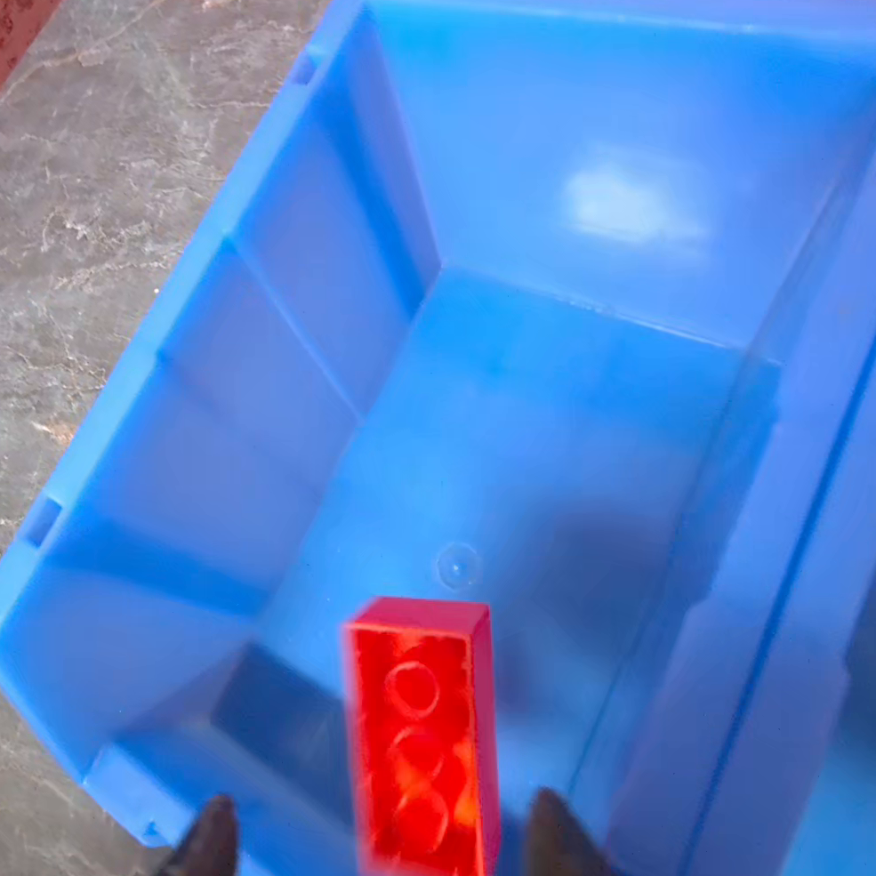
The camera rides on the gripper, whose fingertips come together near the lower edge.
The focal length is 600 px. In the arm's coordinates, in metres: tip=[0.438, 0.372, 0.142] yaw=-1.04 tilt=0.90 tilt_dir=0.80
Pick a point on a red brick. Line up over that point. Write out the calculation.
Red brick: at (423, 751)
Where the gripper would land: (445, 803)
Error right in the picture ~ -0.004 m
Error up in the picture ~ 0.011 m
Picture right, in the arm's axes = (cos(yaw), sin(yaw)) = (cos(-1.04), sin(-1.04)) = (0.506, -0.862)
Picture up, in the arm's axes = (-sin(yaw), cos(yaw)) = (0.862, 0.506)
Move = error right * picture right + error up * picture up = -0.004 * (0.506, -0.862) + 0.011 * (0.862, 0.506) = (0.007, 0.009) m
Goal = tip + move = (0.438, 0.372) + (0.007, 0.009) = (0.445, 0.381) m
Length of the move = sqrt(0.007**2 + 0.009**2) = 0.011 m
Lined up before the move (within 0.02 m)? 0.011 < 0.02, so yes
